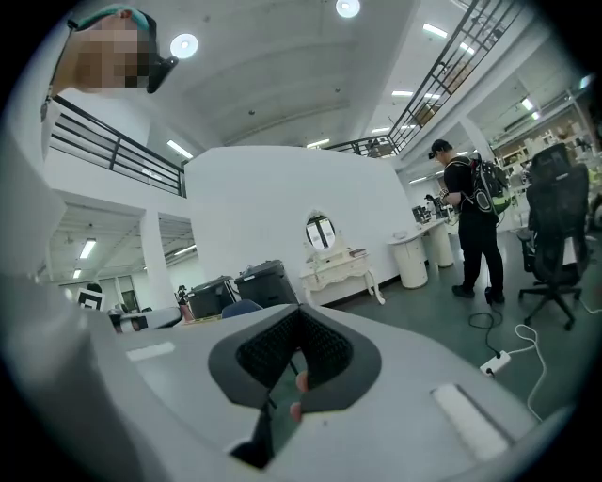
Prompt: What depth would a depth sensor at the camera report for point 338,148? (Unit: meters) Just the number.
Response: 3.88

Prompt: Depth reading at point 328,226? (Unit: meters) Just the number.
Response: 2.27

Prompt: Quick one: depth of point 198,167? (Unit: meters) Just the number.
Response: 2.48

